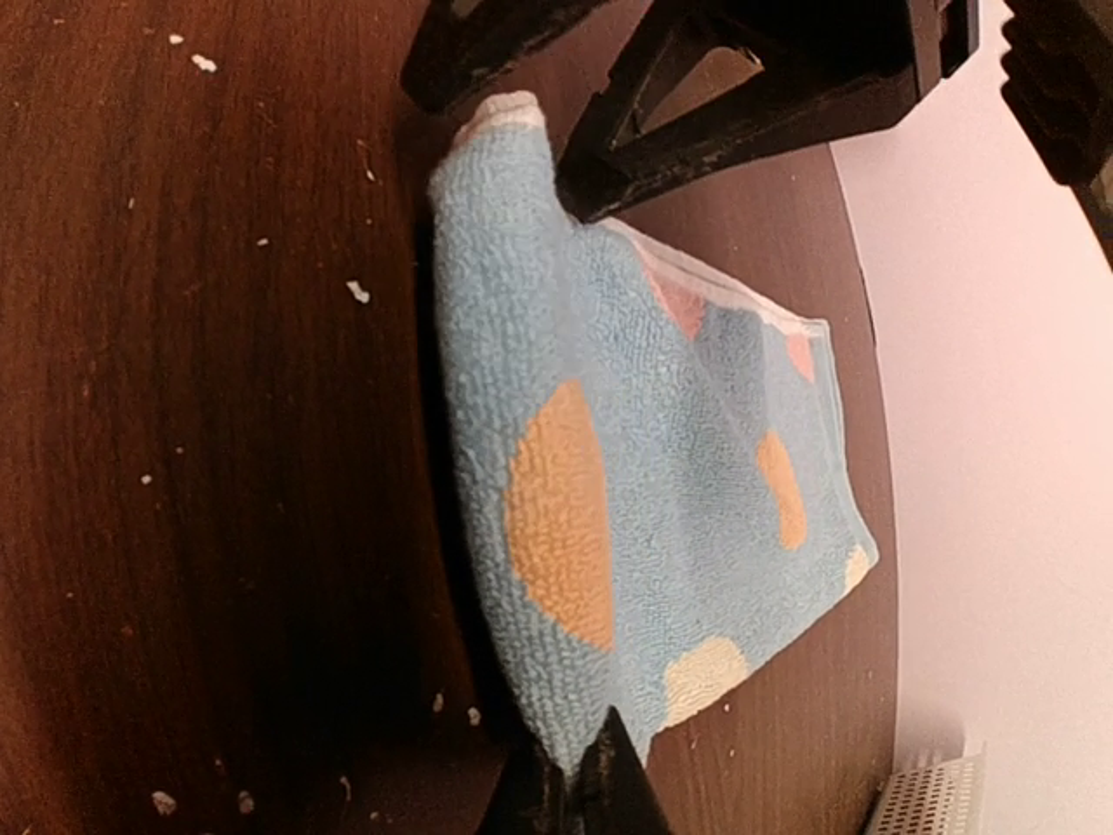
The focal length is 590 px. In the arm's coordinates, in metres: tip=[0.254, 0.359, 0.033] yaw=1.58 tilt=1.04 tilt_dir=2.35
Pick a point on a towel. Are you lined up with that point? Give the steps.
Towel: pixel (663, 521)
Going straight down, the gripper lands at: (484, 707)
Gap right in the image ~ 0.045 m
Gap up in the image ~ 0.039 m
Image right, in the arm's axes = (cos(yaw), sin(yaw)) = (cos(1.58), sin(1.58)) = (-0.009, 1.000)
Image up, in the arm's axes = (-sin(yaw), cos(yaw)) = (-1.000, -0.009)
Move = gap right * image right + gap up * image up = 0.045 * (-0.009, 1.000) + 0.039 * (-1.000, -0.009) = (-0.039, 0.045) m
New position = tip + move = (0.254, 0.359) + (-0.039, 0.045) = (0.215, 0.404) m
Length of the move = sqrt((-0.039)**2 + 0.045**2) = 0.060 m
Lined up (within 0.02 m)? 0.060 >= 0.02, so no
